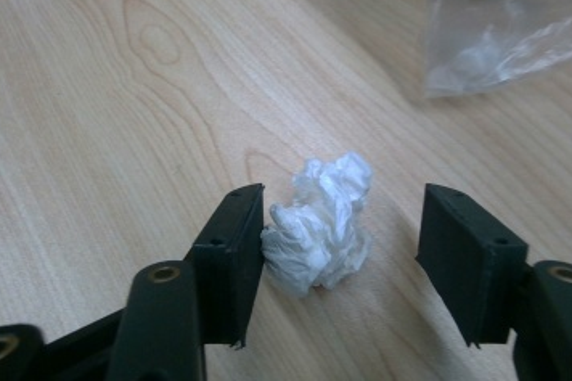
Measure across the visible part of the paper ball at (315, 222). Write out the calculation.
Actual span: about 3.4 cm
Edges: (314, 285), (317, 160)
Span in the image = sqrt((317 - 314)^2 + (285 - 160)^2) = 125 px
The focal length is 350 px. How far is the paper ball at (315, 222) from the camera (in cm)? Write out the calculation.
Depth = focal length * actual span / span in the image = 350 * 3.4 / 125 = 9.5 cm
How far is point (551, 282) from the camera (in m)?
0.06
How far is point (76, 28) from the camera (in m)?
0.15
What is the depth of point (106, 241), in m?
0.12
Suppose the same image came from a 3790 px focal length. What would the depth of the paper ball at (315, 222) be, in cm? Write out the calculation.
Depth = focal length * actual span / span in the image = 3790 * 3.4 / 125 = 103.1 cm
